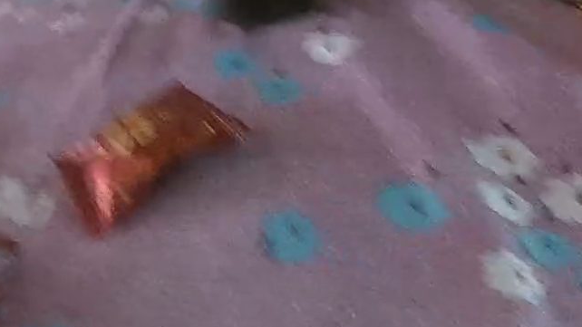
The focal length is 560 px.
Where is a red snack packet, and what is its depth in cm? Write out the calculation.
Position in the image: (109, 173)
Edge pixels: (72, 200), (212, 105)
Size in the image = sqrt((212 - 72)^2 + (200 - 105)^2) = 169 px
Actual size ≈ 7.1 cm
Depth = focal length * actual size / size in the image = 560 * 7.1 / 169 = 23.5 cm
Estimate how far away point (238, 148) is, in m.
0.23
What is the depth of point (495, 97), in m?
0.22
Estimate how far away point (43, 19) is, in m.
0.37
